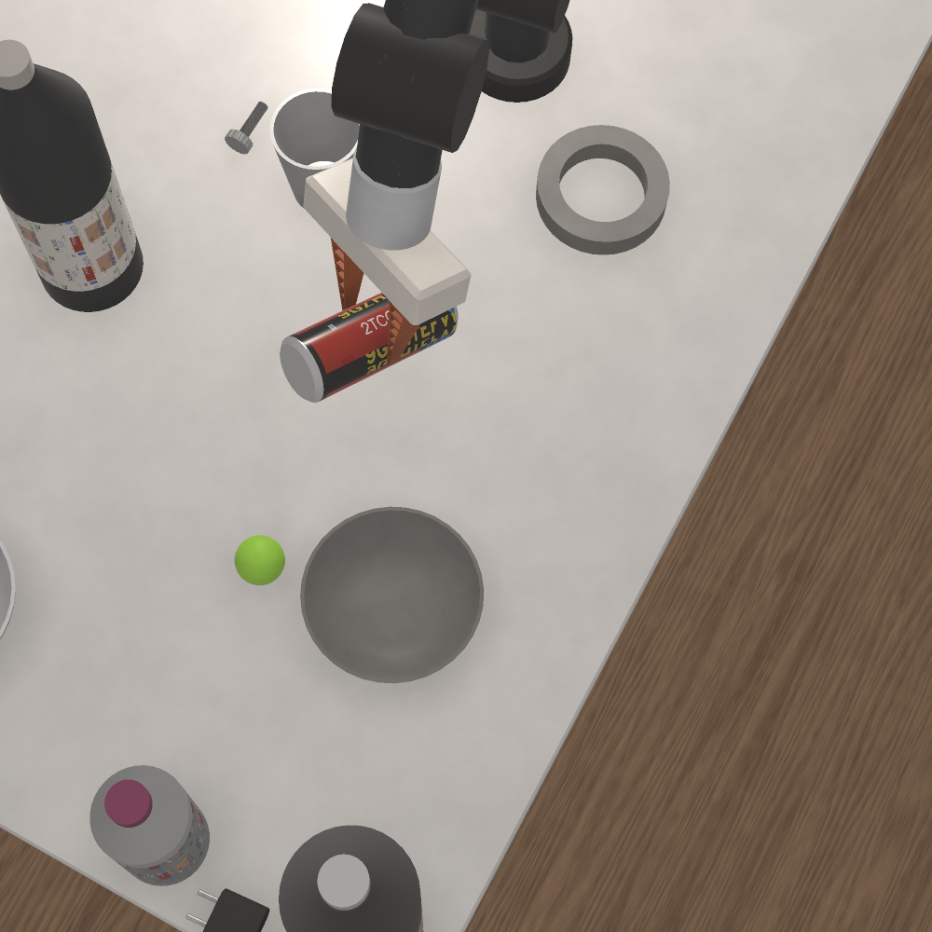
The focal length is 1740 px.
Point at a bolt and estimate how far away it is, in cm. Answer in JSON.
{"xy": [242, 136], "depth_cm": 150.8}
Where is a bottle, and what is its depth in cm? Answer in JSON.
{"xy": [149, 825], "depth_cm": 117.9}
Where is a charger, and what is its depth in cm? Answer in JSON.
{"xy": [232, 913], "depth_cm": 128.2}
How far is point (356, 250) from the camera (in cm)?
122.2
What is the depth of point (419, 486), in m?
1.42
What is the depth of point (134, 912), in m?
1.96
